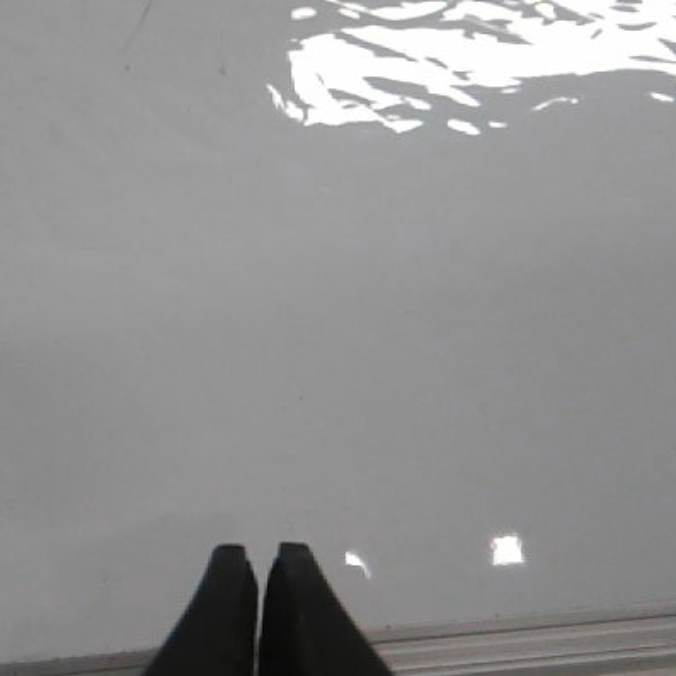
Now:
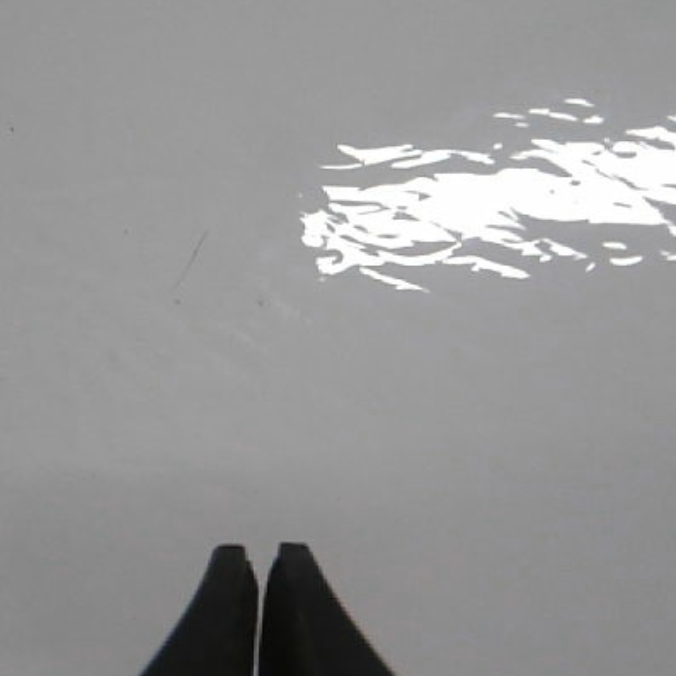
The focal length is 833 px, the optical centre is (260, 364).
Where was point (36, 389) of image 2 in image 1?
out of view
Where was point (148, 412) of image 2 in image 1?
[94, 196]
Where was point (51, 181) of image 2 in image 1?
out of view
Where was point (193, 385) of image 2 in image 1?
[144, 166]
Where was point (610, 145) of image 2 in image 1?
out of view
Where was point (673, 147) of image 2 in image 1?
out of view
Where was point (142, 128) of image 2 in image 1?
out of view
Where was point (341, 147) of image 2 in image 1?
out of view
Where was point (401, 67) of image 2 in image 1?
out of view
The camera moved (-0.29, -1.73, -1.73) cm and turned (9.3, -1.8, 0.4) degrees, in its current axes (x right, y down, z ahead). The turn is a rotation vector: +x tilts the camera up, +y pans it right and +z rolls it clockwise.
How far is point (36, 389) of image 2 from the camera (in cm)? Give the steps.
Same point in image 1: out of view, so can't triangulate
Depth ≈ 19.8 cm
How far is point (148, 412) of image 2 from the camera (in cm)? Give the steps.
Same point in image 1: (94, 196)
Lens distortion: small
With the camera's turn undone = (94, 196) rotated by (-9.3, 1.8, -0.4) degrees = (123, 335)
Parallax in y = 335 - 412 = -77 px
Pixels from centre = 335 - 364 = -29 px
Depth = (focal length × move down - pixels from centre × move ahead) / parallax = (833 × (-1.73) - (-29) × (-1.73)) / (-77) = (-1441.09 - 50.17) / (-77) = -1491.26 / (-77) = 19.4 cm
